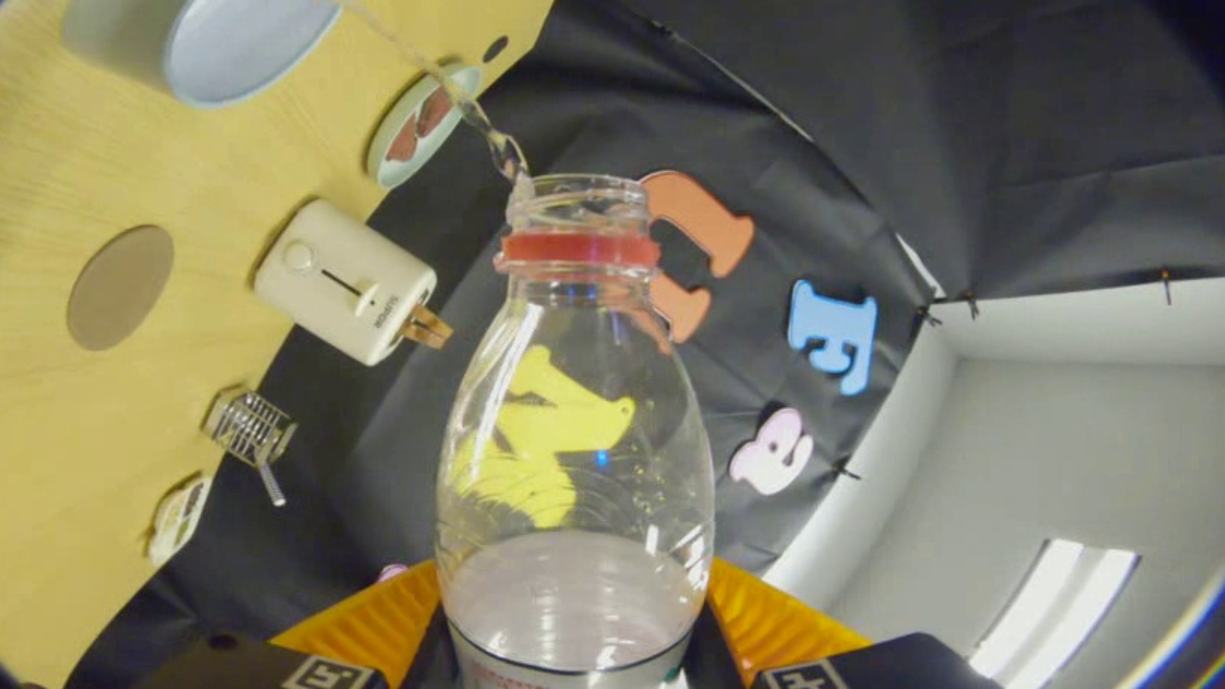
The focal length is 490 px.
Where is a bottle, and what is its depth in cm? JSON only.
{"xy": [575, 459], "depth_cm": 8.2}
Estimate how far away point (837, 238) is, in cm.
105.6
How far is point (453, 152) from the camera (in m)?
0.730
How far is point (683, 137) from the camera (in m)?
0.872
